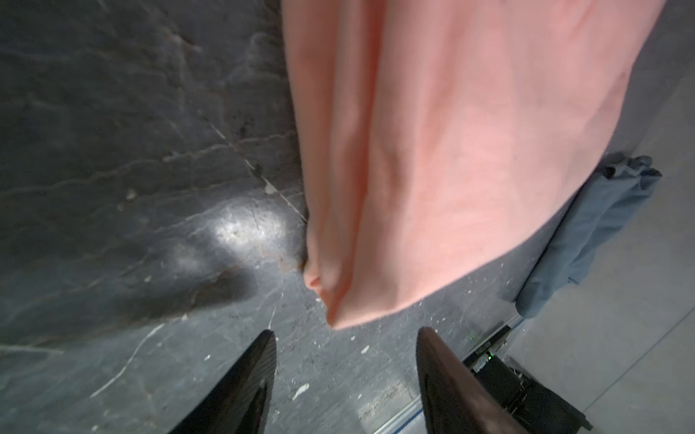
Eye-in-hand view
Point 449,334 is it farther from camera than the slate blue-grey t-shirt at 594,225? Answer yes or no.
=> No.
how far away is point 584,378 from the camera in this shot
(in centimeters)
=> About 58.5 centimeters.
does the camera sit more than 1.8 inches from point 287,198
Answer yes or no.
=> Yes.
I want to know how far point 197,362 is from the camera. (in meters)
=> About 0.102 meters.
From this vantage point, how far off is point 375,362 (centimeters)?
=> About 20.6 centimeters.
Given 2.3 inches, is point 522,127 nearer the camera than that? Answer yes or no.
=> No.
